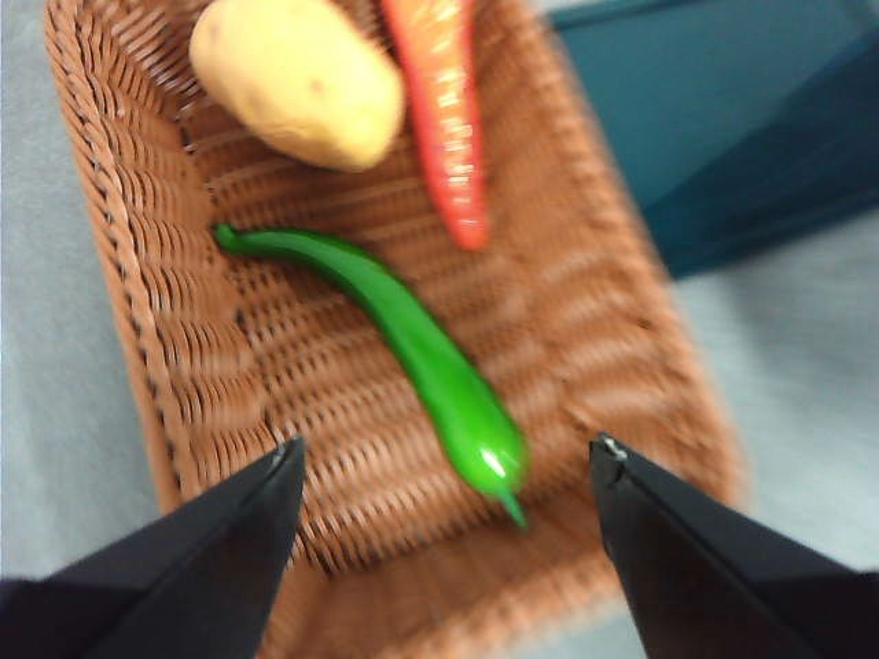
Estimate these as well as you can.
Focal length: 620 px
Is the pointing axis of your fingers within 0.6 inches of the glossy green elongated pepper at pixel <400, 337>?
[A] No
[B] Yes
[A]
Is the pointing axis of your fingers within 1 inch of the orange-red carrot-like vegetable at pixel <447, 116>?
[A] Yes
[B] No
[B]
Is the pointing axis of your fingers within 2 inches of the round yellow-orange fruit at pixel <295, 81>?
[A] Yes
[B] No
[B]
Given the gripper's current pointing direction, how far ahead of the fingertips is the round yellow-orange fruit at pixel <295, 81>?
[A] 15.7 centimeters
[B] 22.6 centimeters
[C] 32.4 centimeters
[A]
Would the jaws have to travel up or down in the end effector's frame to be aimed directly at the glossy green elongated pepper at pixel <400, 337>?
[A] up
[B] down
[B]
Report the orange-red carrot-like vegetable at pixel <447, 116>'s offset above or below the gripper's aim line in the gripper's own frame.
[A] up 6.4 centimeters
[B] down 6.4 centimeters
[A]
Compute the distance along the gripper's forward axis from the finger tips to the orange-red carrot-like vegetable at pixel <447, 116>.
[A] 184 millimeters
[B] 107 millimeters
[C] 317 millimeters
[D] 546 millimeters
[A]
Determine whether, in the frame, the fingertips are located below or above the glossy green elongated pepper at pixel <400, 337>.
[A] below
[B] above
[A]
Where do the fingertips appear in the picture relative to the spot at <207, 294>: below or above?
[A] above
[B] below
[B]
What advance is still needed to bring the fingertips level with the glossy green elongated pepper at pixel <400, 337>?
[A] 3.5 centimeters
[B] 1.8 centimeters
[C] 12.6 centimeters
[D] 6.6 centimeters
[C]
